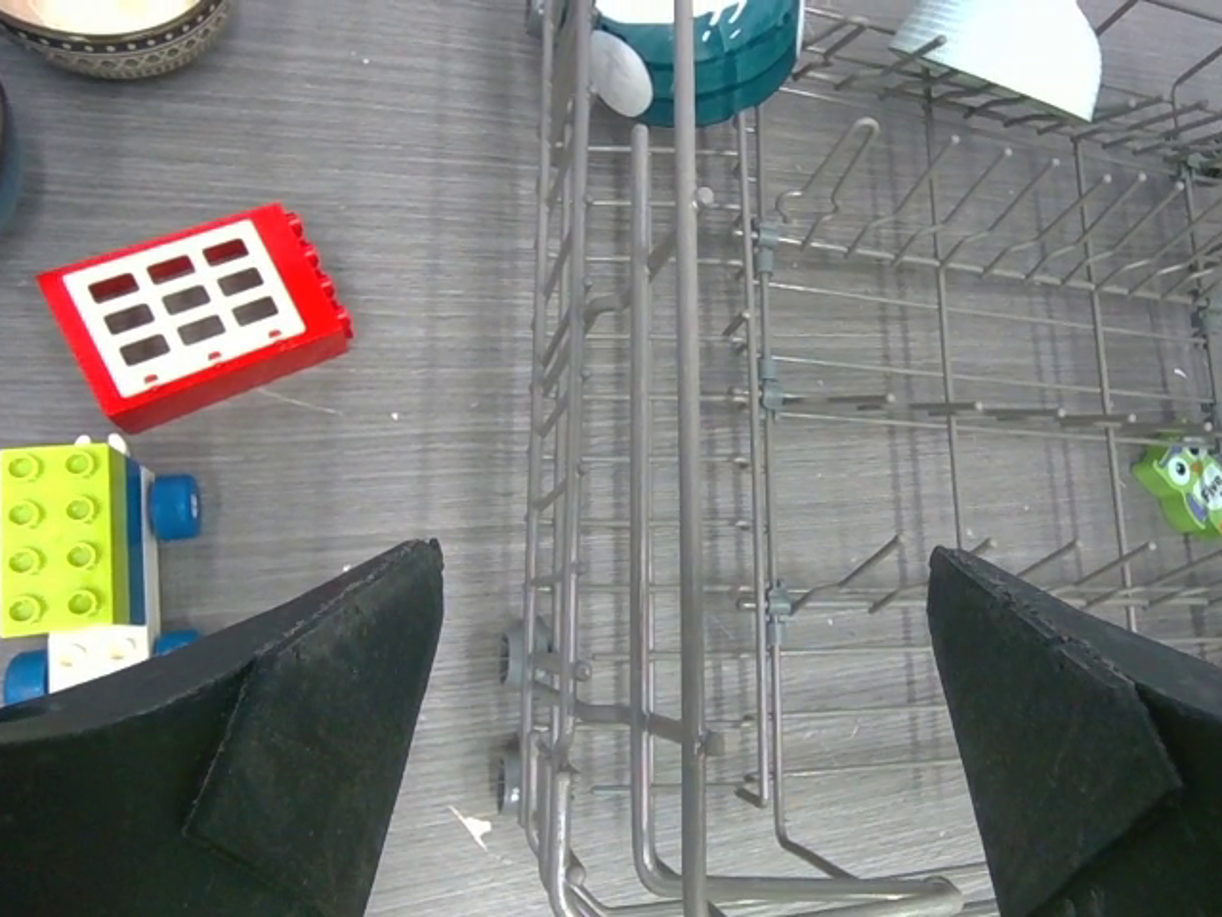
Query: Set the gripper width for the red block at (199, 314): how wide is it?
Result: about 7 centimetres
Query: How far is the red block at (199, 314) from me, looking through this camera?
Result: about 34 centimetres
